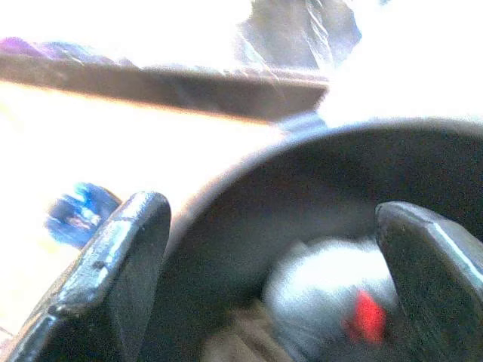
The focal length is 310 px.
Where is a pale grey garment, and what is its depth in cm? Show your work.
Pixel: (312, 286)
Endpoints: (310, 246), (347, 342)
Apparent size = √((347 - 310)² + (342 - 246)²) = 103 px
True size ≈ 9.4 cm
Depth = focal length × true size / apparent size = 310 × 9.4 / 103 = 28.3 cm
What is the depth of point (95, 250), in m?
0.06
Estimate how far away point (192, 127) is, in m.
0.59
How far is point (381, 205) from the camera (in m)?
0.10
